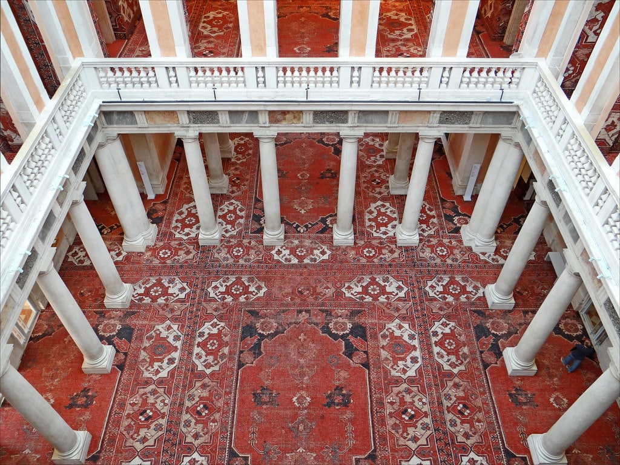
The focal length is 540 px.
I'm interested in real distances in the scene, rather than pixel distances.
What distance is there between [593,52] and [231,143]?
354 inches

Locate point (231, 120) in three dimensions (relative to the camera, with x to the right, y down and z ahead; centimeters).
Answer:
(-143, -205, 995)

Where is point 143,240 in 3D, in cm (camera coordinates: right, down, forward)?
(-364, 18, 1186)

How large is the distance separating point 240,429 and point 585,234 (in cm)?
615

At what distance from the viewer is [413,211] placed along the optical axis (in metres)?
11.5

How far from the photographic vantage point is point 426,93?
9430 millimetres

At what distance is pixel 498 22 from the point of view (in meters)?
12.6

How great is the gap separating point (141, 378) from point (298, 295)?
3.36 m

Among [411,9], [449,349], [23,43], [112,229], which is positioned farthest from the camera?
[411,9]

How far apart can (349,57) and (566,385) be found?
6.92 meters

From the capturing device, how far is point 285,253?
1195 cm

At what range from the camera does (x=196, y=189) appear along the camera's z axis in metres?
11.2

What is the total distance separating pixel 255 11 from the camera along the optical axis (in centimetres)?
877

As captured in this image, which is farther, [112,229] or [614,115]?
[112,229]

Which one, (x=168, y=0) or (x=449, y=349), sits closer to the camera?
(x=168, y=0)

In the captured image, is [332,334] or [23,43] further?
[332,334]

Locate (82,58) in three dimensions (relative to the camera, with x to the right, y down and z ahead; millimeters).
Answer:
(-3791, -2903, 9070)

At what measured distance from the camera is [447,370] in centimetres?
993

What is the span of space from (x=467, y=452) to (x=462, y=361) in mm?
1703

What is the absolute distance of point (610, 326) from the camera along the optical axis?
669 centimetres

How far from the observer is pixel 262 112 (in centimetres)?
979

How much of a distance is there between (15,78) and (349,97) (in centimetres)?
513

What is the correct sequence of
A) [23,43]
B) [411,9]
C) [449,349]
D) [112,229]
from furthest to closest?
[411,9]
[112,229]
[449,349]
[23,43]
